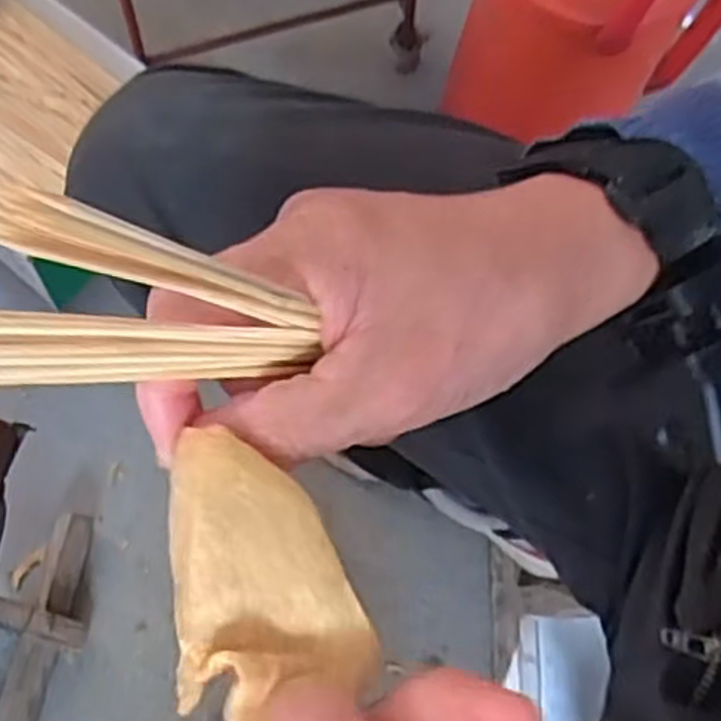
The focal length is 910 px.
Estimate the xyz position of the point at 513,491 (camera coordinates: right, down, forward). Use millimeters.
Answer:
(62, 53, 418)

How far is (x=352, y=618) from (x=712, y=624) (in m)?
0.168

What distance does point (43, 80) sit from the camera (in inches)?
30.93

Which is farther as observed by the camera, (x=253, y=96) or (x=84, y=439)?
(x=84, y=439)

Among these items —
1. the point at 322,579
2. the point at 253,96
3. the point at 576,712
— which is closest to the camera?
the point at 322,579

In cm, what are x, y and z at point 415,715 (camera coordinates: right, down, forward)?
(1.0, 7.7, 22.0)

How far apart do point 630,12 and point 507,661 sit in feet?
1.555

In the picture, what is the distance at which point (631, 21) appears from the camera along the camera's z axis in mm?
627

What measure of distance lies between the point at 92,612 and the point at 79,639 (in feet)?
0.076

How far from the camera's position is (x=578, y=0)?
625 mm

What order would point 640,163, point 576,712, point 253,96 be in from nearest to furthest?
1. point 640,163
2. point 253,96
3. point 576,712

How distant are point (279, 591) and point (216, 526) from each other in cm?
2.1

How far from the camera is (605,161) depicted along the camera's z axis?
27.5 cm

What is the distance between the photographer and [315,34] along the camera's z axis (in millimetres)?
926

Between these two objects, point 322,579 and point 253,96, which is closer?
point 322,579

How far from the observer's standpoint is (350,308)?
0.241 metres

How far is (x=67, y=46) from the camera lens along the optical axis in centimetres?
79.2

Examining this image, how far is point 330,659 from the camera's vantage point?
229 mm

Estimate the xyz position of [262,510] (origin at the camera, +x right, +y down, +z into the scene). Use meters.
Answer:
(-0.026, 0.036, 0.233)

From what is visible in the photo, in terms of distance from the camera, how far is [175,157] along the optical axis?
391 mm

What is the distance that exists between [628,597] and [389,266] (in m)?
0.239

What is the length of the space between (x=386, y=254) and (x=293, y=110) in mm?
193
